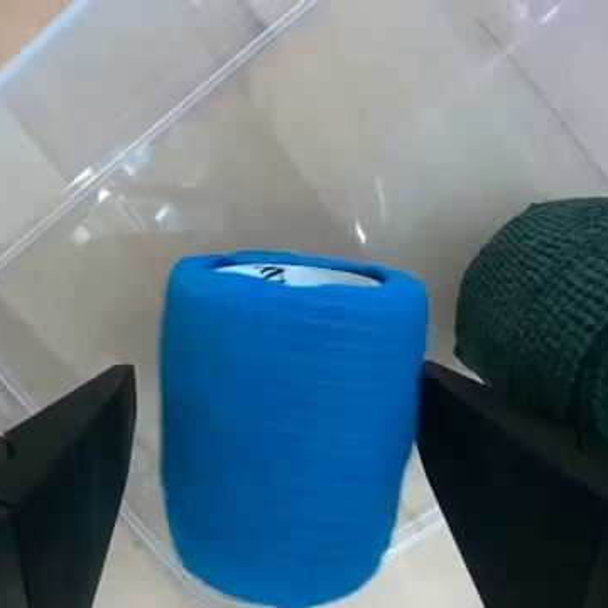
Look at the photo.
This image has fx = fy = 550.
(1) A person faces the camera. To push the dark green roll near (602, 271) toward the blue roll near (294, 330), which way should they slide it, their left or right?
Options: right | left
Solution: right
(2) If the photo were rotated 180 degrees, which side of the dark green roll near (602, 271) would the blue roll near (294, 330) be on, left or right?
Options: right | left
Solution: right
